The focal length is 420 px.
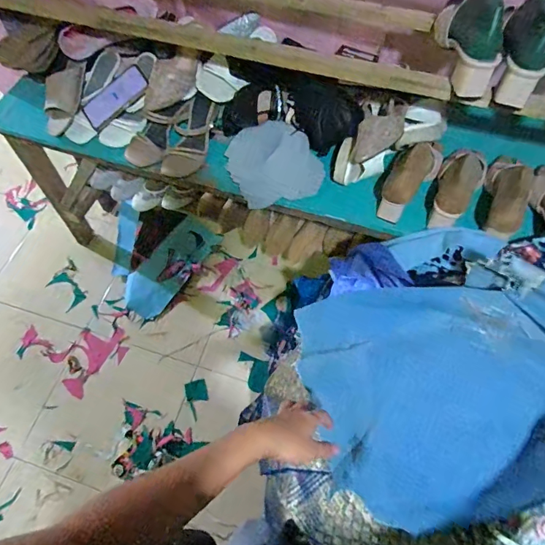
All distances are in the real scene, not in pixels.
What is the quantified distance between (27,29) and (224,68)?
51.2cm

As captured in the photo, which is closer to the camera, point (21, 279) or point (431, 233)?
point (431, 233)

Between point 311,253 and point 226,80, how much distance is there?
555 millimetres

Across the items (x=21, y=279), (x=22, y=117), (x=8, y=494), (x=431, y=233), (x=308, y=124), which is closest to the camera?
(x=431, y=233)

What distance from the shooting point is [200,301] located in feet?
4.783

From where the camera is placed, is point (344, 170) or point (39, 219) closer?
point (344, 170)

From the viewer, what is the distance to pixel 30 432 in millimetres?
1295

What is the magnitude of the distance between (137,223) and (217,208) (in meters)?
0.385

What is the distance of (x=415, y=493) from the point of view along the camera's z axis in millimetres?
580

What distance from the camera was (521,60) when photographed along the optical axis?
24.12 inches

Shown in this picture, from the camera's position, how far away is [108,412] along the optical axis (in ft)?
4.308

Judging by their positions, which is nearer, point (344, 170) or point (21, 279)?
point (344, 170)

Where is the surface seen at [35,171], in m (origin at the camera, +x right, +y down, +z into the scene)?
(-0.701, -0.299, 1.228)

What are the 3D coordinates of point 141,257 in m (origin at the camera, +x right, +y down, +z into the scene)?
(-0.478, -0.056, 1.534)

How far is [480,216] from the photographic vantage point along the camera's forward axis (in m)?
0.887

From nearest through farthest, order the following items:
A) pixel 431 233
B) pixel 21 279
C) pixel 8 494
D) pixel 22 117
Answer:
pixel 431 233
pixel 22 117
pixel 8 494
pixel 21 279

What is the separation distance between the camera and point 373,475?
590mm

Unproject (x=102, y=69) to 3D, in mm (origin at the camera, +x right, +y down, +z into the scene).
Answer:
(-399, -478, 966)

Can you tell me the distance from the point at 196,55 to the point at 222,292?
783 millimetres

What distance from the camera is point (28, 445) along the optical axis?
50.31 inches

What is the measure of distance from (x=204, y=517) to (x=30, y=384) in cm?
71.0

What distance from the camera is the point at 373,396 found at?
635 mm

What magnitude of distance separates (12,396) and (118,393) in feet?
1.132
